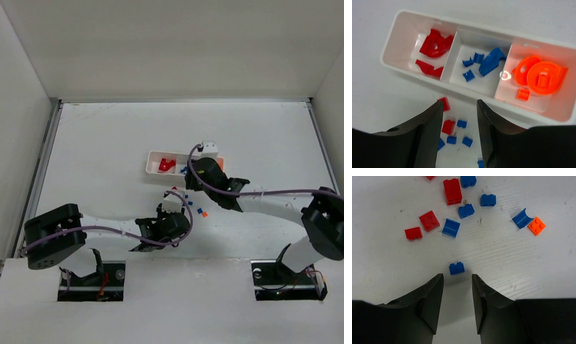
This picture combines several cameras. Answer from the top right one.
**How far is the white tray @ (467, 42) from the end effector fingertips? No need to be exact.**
5 inches

